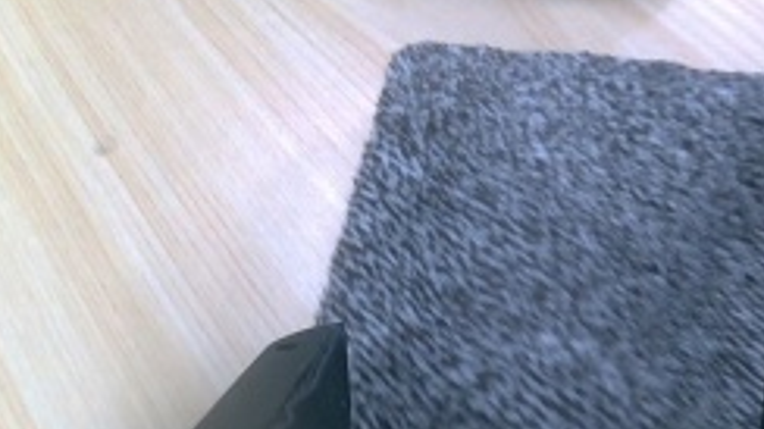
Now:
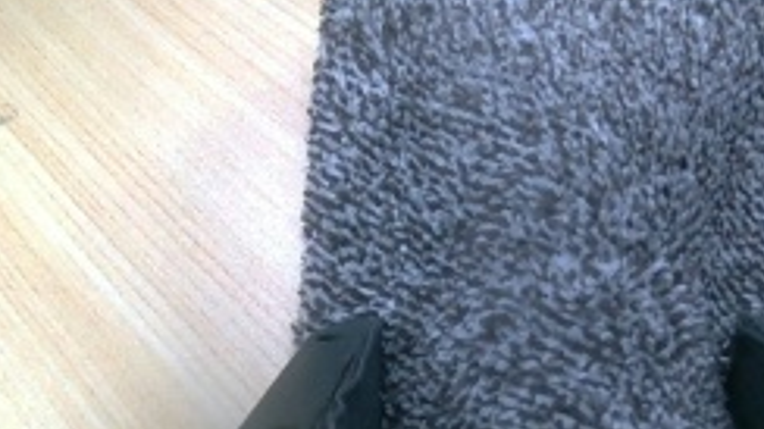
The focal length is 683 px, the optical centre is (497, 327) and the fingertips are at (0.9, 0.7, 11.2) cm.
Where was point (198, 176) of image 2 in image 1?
[259, 222]
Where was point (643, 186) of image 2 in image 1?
[616, 286]
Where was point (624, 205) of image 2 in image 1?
[599, 300]
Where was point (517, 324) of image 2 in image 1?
[506, 380]
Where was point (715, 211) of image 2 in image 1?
[695, 306]
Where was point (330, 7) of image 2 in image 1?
[386, 102]
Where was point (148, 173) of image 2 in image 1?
[219, 216]
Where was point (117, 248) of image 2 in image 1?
[186, 281]
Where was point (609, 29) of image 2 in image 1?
[606, 158]
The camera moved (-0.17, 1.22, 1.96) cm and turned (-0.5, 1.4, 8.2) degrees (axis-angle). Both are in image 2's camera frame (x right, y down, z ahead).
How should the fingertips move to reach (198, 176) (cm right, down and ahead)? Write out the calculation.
In image 1: (259, 222)
Lens distortion: small
With the camera's turn undone = (259, 222) rotated by (0.5, -1.4, -8.2) degrees = (227, 252)
Shift in y = 252 - 176 = 76 px
Pixels from centre = 252 - 327 = -75 px
Depth = (focal length * move down - pixels from centre * move ahead) / shift = (683 * 1.22 - (-75) * 1.96) / 76 = (833.26 - (-147)) / 76 = 980.26 / 76 = 12.9 cm
Right of the camera = (x - centre x) * depth / focal length = (198 - 497) * 12.9 / 683 = -5.6 cm
Down from the camera = (y - centre y) * depth / focal length = (176 - 327) * 12.9 / 683 = -2.9 cm
From the fingertips = (right, down, depth) - fingertips = (-5.6, -2.9, 12.9) - (0.9, 0.7, 11.2) = (-6.5, -3.6, 1.7) cm
Between the fingers? no
